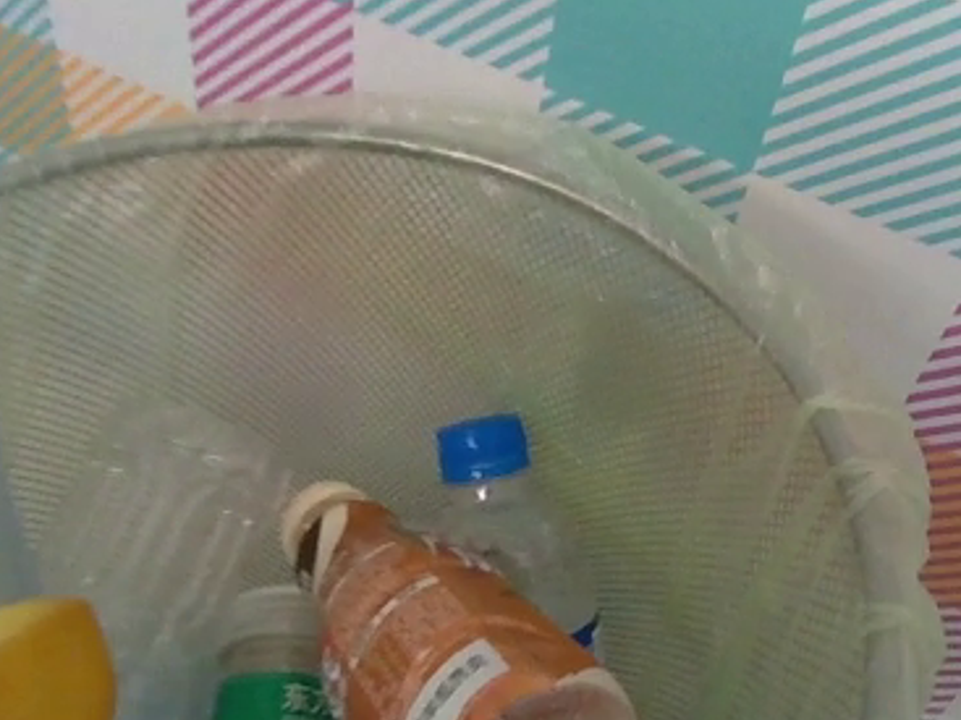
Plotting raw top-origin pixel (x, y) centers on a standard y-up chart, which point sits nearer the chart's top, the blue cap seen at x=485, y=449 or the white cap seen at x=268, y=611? the white cap
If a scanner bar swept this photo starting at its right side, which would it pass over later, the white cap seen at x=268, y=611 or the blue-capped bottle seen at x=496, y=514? the white cap
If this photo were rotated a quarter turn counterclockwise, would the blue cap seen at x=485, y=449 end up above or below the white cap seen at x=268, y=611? above
